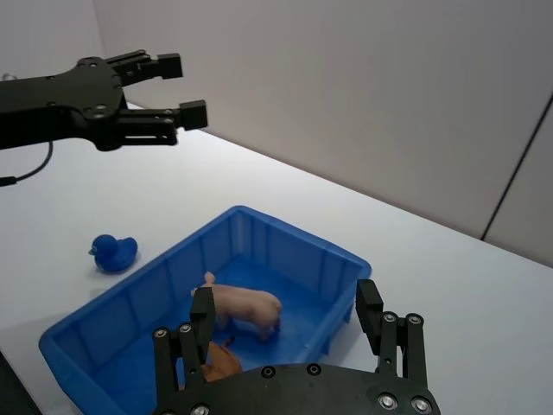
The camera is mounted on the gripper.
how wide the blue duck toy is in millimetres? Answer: Around 50 millimeters.
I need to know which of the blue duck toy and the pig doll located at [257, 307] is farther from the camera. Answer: The blue duck toy.
